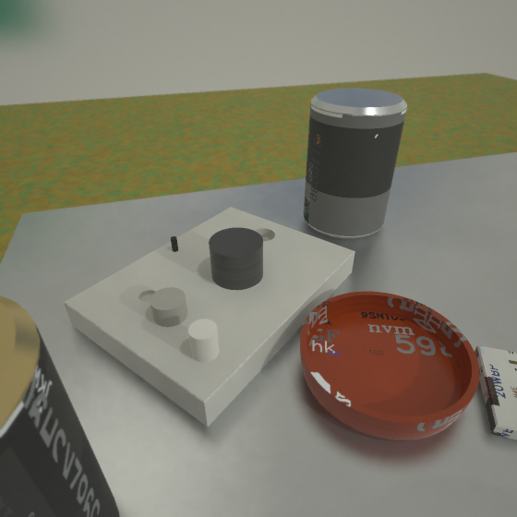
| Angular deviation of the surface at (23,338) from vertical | 45° |
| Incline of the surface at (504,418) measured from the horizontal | 0° |
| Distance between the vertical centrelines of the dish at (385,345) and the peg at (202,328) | 10 centimeters |
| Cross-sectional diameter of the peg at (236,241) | 4 centimeters |
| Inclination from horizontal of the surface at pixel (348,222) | 90° |
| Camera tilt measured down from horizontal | 35° |
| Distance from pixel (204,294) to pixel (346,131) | 16 centimeters |
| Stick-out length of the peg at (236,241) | 3 centimeters |
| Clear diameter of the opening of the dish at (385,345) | 9 centimeters |
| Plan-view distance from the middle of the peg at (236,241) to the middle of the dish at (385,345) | 11 centimeters |
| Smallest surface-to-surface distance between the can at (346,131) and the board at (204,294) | 3 centimeters |
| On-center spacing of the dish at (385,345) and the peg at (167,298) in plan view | 12 centimeters |
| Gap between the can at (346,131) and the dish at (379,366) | 9 centimeters |
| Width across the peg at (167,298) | 2 centimeters |
